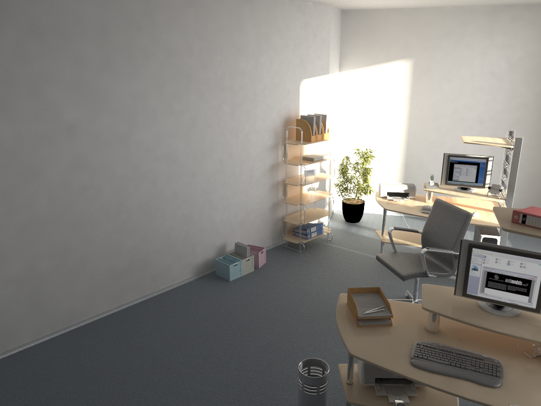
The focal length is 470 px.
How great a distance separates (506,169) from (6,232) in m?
5.01

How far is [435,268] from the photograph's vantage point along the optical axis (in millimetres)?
4303

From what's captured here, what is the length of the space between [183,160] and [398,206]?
2.45m

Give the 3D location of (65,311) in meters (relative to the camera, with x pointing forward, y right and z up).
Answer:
(4.22, -1.85, -0.97)

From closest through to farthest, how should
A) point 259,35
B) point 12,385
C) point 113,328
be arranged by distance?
point 12,385, point 113,328, point 259,35

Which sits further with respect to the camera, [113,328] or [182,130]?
[182,130]

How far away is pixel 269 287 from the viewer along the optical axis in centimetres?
504

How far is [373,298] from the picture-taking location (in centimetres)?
317

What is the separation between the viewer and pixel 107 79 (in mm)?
4060

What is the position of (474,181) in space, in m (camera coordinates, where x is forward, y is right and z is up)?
(5.27, 2.29, 0.25)

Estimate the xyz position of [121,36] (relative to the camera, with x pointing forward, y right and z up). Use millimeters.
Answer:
(4069, -1296, 1443)

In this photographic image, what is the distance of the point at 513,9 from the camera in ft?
19.9

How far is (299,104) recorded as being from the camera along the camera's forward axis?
5.92m

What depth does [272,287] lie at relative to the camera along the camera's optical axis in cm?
502

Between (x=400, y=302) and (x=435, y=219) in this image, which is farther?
(x=435, y=219)

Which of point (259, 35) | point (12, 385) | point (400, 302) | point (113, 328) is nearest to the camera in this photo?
point (400, 302)

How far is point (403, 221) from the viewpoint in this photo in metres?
7.00

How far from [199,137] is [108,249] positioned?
4.78 ft

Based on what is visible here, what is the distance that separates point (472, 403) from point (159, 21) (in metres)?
4.07

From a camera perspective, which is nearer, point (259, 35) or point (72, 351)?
point (72, 351)

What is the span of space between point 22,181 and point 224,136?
210 centimetres

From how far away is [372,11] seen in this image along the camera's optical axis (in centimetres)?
657

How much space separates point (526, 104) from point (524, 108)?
0.05m
